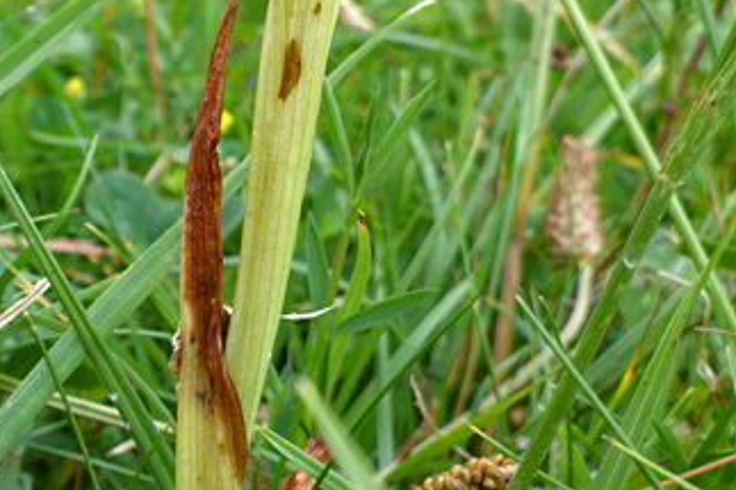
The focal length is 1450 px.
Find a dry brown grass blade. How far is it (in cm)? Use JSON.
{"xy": [208, 258], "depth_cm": 12.7}
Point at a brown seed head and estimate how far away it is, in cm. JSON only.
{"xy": [575, 203], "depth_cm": 22.6}
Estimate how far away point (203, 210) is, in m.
0.127
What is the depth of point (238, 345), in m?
0.129
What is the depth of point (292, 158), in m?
0.124
